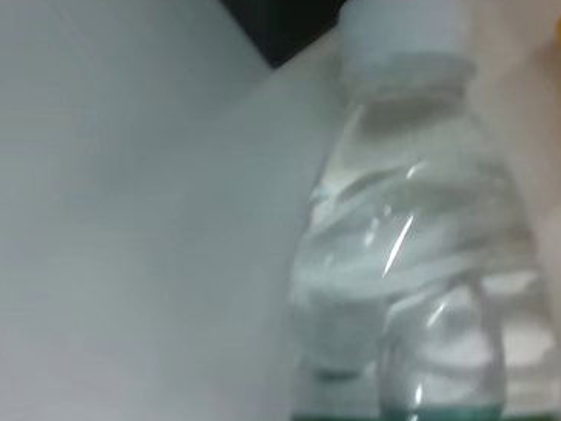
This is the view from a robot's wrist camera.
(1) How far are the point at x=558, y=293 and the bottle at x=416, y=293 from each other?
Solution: approximately 2.9 inches
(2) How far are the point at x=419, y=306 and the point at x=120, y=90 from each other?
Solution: approximately 4.3 inches
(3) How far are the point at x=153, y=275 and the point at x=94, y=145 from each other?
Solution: approximately 1.5 inches
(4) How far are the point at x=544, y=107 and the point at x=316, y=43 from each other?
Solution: approximately 2.5 inches
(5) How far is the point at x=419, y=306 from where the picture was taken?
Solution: approximately 7.5 inches
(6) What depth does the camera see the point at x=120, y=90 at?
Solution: approximately 10.0 inches
